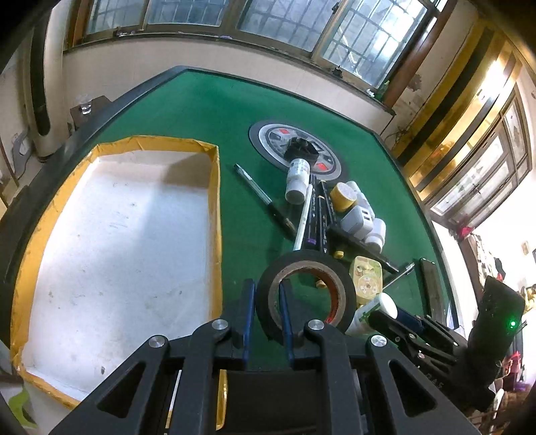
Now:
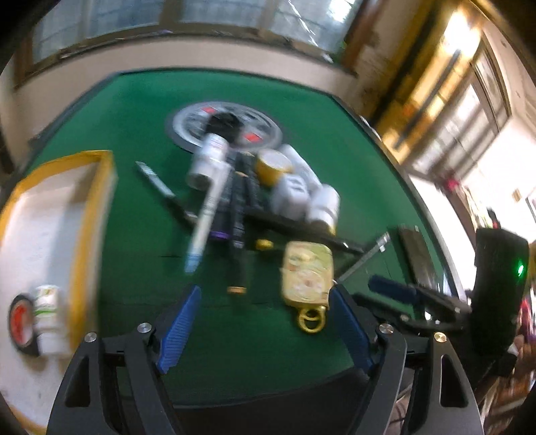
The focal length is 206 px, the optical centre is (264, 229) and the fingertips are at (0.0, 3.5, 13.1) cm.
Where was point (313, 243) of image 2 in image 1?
[371, 259]
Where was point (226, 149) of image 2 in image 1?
[309, 173]
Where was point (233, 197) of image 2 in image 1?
[320, 214]
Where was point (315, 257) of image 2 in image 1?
[372, 268]
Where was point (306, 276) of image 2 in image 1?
[367, 280]
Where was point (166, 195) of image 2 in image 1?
[267, 201]
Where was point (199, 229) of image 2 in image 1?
[299, 235]
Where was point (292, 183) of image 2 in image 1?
[363, 213]
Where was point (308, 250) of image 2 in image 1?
[367, 263]
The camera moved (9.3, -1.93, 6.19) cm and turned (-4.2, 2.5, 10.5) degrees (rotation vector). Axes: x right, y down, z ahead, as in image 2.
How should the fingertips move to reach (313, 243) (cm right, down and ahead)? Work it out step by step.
Match in image 1: (371, 259)
Lens distortion: too large to triangulate
Depth by eye ≈ 21.0 cm
Right of the camera = (x − centre x) × depth / focal length = (313 − 264) × 21.0 / 206 = 5.0 cm
Down from the camera = (y − centre y) × depth / focal length = (243 − 229) × 21.0 / 206 = 1.4 cm
From the fingertips = (right, down, depth) − fingertips = (5.0, 1.4, 21.0) − (0.0, 3.5, 13.1) = (5.0, -2.1, 7.9) cm
If I closed now, would that point be between the fingertips? no
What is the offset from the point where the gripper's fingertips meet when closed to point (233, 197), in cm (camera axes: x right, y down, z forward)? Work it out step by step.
Match in image 1: (320, 214)
Lens distortion: small
With the camera's turn undone = (320, 214) rotated by (4.2, -2.5, -10.5) degrees = (306, 190)
Parallax in x = 306 − 233 = 73 px
Pixels from centre = 306 − 264 = 42 px
Depth = (focal length × move right − pixels from centre × move ahead) / parallax = (206 × 9.3 − 42 × 6.19) / 73 = (1915.8 − 259.98) / 73 = 1655.82 / 73 = 22.7 cm
Right of the camera ≈ -3.5 cm
Down from the camera ≈ -3.7 cm
From the fingertips = (right, down, depth) − fingertips = (-3.5, -3.7, 22.7) − (0.0, 3.5, 13.1) = (-3.5, -7.2, 9.6) cm
If I closed now, would that point be between the fingertips? no
